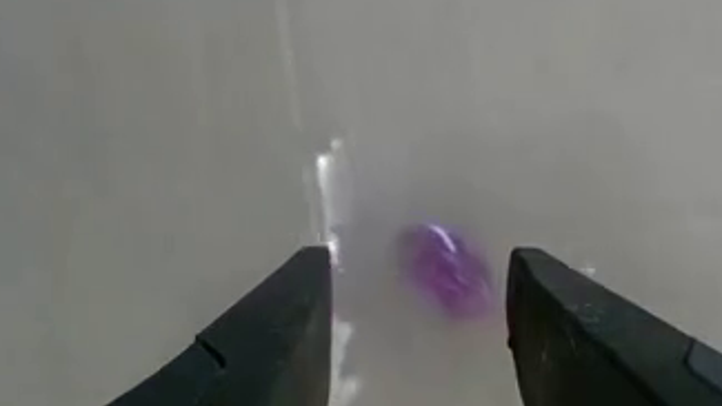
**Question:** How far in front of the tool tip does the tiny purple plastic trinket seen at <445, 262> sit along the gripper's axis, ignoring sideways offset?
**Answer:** Roughly 46 mm

